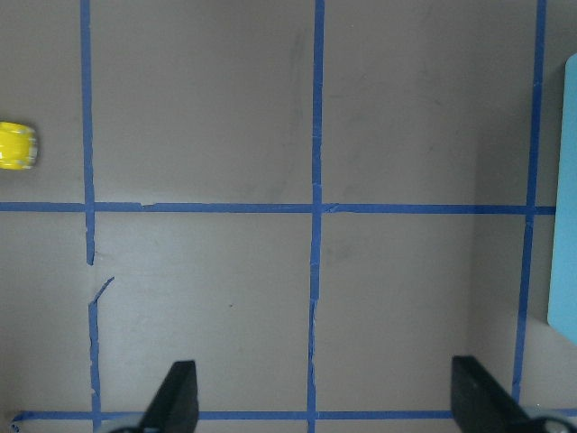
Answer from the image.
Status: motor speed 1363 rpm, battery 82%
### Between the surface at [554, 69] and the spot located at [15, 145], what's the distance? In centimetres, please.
57.3 cm

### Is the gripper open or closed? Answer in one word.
Open

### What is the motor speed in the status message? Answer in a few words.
1363 rpm

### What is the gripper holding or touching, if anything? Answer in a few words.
Nothing

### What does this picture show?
A grey surface marked with a grid of blue lines, with a small yellow object at the left edge, a light blue object at the right edge, and two dark gripper fingers at the bottom.

